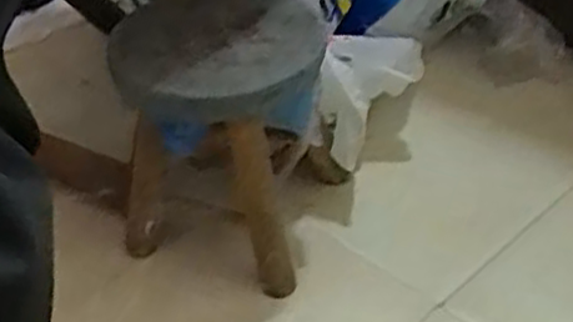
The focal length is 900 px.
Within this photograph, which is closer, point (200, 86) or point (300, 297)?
point (200, 86)

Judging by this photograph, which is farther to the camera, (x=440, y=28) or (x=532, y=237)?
(x=440, y=28)

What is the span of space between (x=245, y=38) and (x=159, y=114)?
5.58 inches

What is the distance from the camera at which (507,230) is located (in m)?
1.322

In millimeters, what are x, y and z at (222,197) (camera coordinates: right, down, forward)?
(-84, 48, 1187)

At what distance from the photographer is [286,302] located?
1.188 m

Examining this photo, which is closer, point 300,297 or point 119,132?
point 300,297

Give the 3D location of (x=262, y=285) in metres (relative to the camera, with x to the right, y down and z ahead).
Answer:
(-0.032, 0.166, 1.208)

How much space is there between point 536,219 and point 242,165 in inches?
18.25

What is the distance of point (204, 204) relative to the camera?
1213 mm

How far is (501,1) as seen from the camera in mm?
1661

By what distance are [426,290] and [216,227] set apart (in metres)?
0.292

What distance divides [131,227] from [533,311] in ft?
1.792

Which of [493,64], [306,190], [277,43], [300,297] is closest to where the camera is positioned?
[277,43]

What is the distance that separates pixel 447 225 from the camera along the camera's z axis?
136.2 centimetres

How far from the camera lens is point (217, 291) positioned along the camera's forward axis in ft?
3.971

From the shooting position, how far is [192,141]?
111.1 cm

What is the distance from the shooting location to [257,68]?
1.088 m

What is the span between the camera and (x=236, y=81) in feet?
3.601

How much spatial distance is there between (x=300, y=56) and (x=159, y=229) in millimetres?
340

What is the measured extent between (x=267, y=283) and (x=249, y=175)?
0.500ft

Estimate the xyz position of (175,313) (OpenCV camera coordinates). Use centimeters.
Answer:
(-14.9, 20.5, 120.7)

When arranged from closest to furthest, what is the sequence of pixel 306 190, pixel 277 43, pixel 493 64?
1. pixel 277 43
2. pixel 306 190
3. pixel 493 64
